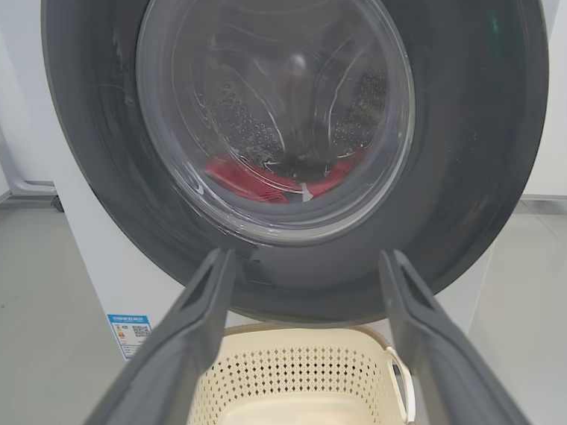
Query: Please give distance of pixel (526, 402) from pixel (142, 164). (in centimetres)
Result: approx 68 centimetres
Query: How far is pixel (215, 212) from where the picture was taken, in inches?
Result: Roughly 18 inches.
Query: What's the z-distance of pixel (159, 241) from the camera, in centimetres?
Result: About 47 centimetres from the camera.
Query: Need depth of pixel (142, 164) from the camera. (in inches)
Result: About 18 inches from the camera.
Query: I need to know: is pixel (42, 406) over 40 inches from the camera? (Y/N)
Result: N
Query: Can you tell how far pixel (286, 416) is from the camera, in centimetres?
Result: That's 56 centimetres.
